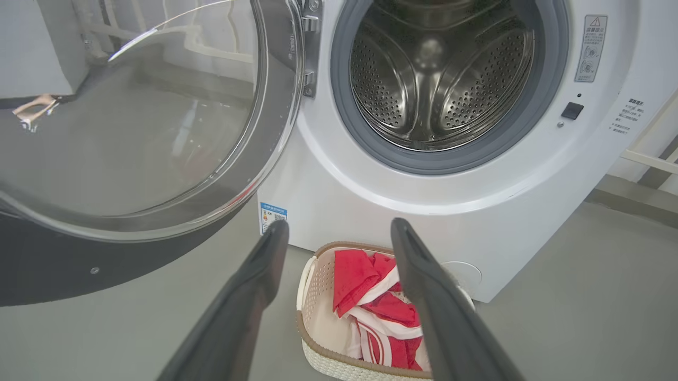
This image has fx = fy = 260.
Which sits further from the lens, the perforated steel drum seen at x=439, y=74 or the red triangle seen at x=595, y=22?
The perforated steel drum.

Which is farther out, pixel x=278, y=195 or pixel x=541, y=180?
Pixel x=278, y=195.

Is the distance from the camera to pixel x=581, y=130 greater than the distance to pixel x=183, y=284? Write 1 for yes and 0 for no.
0

Pixel x=524, y=146 and pixel x=316, y=196: distance?
39.1cm.

need distance the perforated steel drum seen at x=439, y=74 to pixel x=278, y=195
50.2cm.

